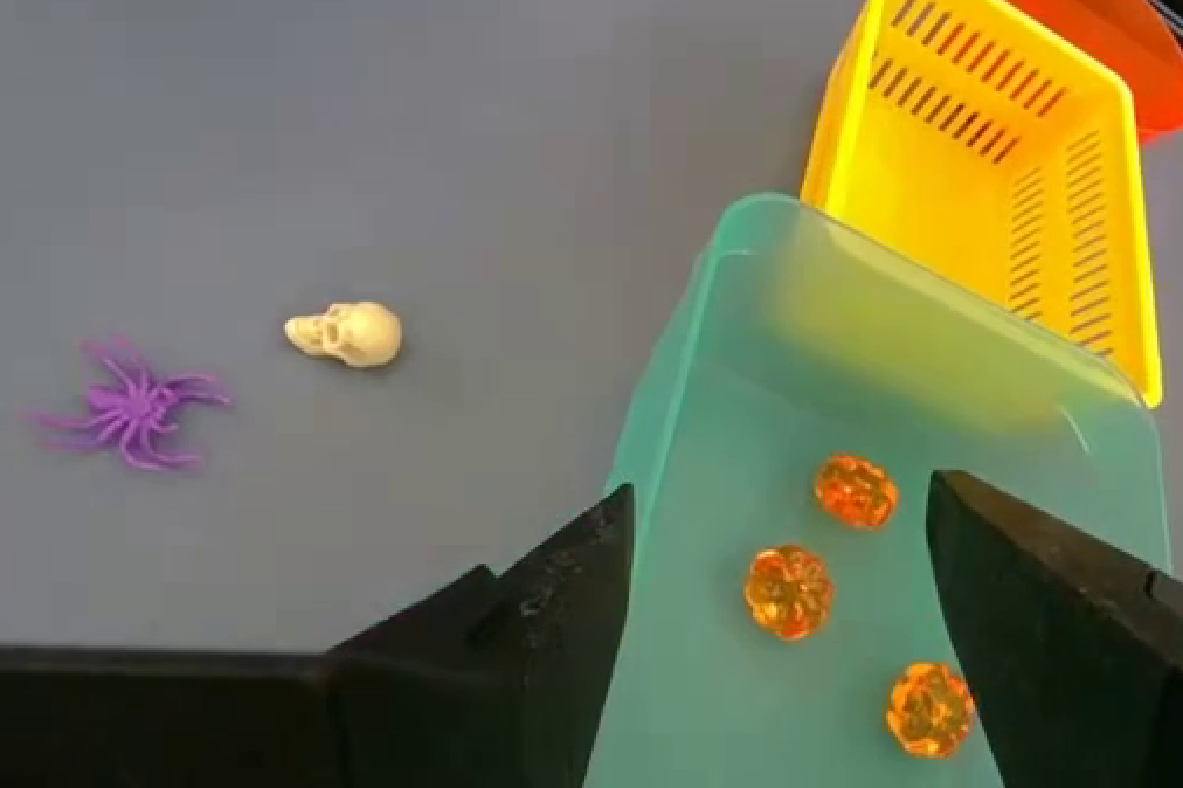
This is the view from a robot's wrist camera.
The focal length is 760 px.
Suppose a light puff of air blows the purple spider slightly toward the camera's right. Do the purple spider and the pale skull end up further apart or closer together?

closer together

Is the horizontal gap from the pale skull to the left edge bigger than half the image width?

no

